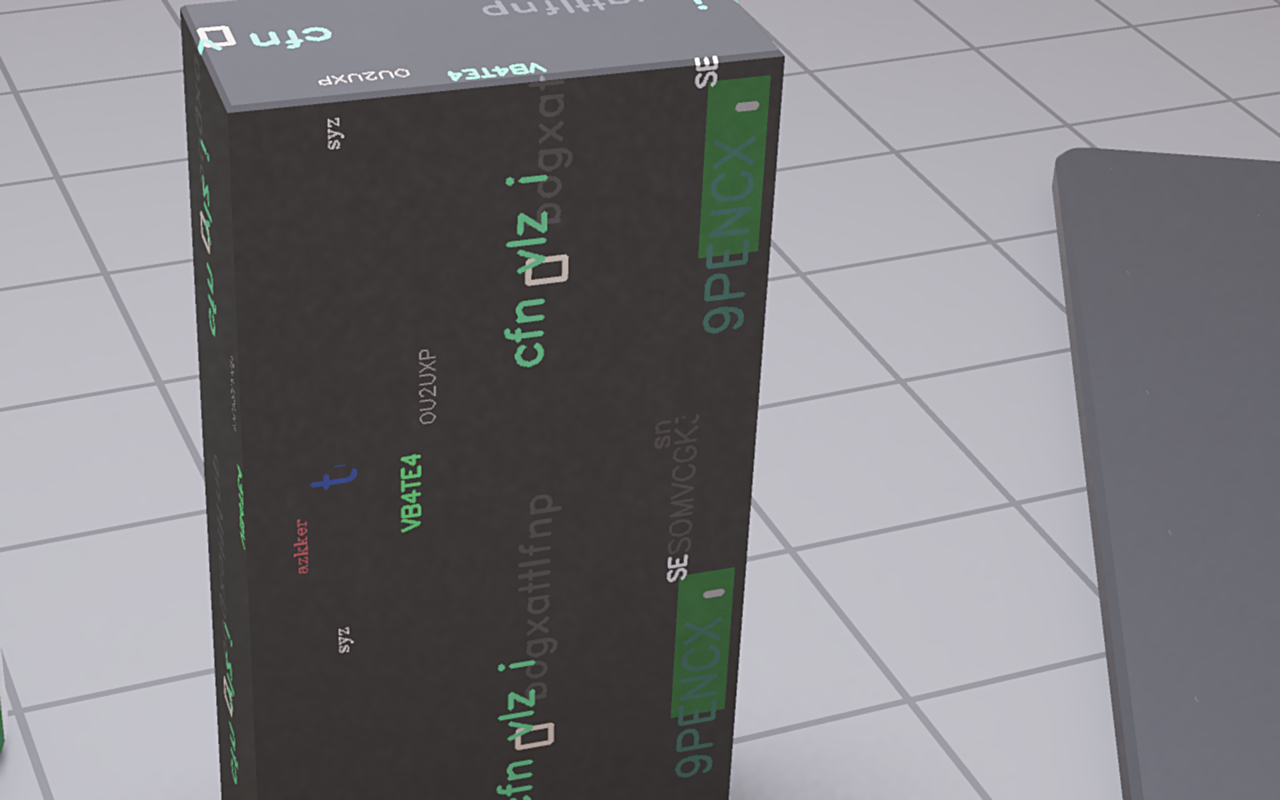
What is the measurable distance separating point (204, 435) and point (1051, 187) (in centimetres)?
36.8

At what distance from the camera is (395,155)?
42.1 centimetres

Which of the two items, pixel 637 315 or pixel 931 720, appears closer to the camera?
pixel 637 315

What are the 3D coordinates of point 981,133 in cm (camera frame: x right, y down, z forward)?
(10.3, -8.1, 81.3)

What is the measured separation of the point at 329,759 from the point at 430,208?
0.360 ft

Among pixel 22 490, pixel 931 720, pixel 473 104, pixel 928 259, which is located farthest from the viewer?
pixel 928 259

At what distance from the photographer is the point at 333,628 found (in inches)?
18.29

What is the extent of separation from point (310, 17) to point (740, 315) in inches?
3.46

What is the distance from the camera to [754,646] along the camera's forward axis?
58.8 cm

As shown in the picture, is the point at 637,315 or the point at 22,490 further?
the point at 22,490

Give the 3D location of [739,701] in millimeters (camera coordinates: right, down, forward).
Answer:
(21, 64, 571)

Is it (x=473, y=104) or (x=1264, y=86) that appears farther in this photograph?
(x=1264, y=86)

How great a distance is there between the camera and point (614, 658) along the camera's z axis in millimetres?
488

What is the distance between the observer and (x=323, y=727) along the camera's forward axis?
47.5 cm

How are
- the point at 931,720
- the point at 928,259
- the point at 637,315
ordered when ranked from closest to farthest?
the point at 637,315 < the point at 931,720 < the point at 928,259

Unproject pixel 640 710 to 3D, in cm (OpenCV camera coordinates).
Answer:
(0.0, 5.7, 49.7)

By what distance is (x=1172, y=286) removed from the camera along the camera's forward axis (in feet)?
2.332

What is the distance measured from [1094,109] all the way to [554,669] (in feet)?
1.324

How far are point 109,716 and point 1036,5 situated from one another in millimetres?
462

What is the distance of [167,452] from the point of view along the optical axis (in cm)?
64.5

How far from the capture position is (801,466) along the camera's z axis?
65.1 cm

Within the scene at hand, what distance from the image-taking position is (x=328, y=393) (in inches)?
17.31

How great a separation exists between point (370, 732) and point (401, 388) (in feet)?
0.234
